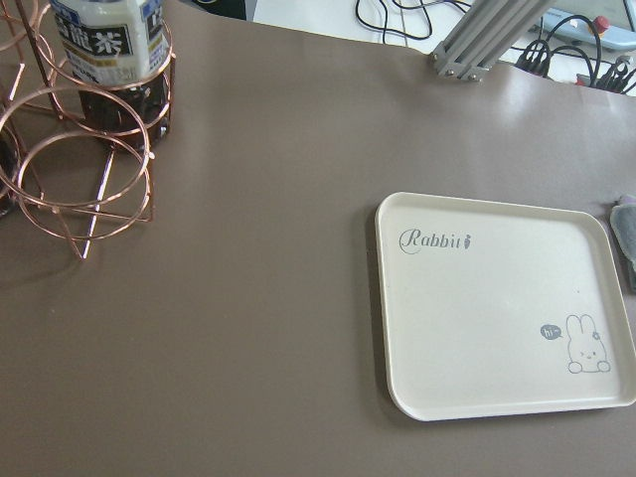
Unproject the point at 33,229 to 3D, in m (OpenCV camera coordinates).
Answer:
(-0.225, -0.010, 0.364)

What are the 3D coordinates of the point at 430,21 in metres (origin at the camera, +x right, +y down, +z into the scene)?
(0.181, -0.354, 0.744)

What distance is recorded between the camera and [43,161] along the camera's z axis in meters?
0.38

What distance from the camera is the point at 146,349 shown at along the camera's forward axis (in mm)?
362

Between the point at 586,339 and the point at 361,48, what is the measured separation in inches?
16.19

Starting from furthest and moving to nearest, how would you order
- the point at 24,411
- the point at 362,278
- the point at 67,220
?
the point at 362,278, the point at 67,220, the point at 24,411

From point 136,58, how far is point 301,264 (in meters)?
0.22

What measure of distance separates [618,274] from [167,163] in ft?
1.72

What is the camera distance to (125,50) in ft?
0.92

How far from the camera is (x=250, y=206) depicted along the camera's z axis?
429mm

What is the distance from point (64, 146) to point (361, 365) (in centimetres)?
31.9

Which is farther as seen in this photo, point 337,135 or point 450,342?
point 337,135

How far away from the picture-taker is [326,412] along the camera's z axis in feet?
1.28

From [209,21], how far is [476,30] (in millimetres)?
284

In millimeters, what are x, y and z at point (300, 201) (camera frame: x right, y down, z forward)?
(-17, -39, 447)

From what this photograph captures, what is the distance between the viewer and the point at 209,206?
41.6cm

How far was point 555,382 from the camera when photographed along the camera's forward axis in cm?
47.2

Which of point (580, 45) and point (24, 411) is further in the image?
point (580, 45)

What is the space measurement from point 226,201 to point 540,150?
39.8 cm

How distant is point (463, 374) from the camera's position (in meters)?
0.44

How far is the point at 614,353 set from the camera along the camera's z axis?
50.9 cm

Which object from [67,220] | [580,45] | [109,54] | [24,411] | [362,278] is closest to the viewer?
[109,54]

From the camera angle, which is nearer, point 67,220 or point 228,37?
point 67,220
